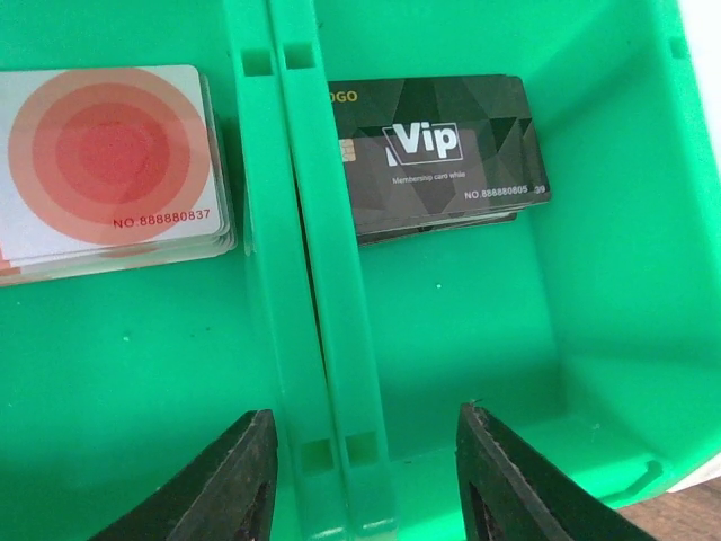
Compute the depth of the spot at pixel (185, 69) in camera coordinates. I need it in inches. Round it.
About 5 inches.

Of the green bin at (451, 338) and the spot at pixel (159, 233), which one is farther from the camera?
The green bin at (451, 338), by depth.

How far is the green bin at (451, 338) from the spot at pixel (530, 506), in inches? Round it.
About 5 inches apart.

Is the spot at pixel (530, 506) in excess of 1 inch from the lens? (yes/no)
Yes

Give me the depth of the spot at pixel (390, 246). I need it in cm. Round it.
18 centimeters or so.

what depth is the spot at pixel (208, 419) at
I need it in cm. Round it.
It's about 16 centimeters away.

